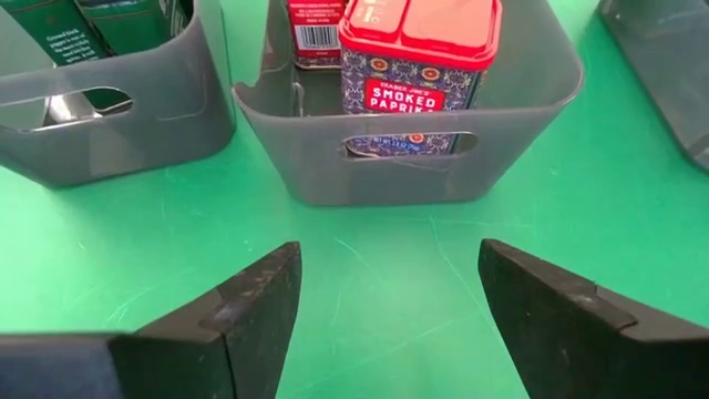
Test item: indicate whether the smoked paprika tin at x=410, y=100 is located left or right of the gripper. right
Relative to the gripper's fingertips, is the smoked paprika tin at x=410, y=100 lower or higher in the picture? higher
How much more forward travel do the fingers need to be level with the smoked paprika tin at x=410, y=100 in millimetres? 87
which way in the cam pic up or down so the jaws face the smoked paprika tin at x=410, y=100 up
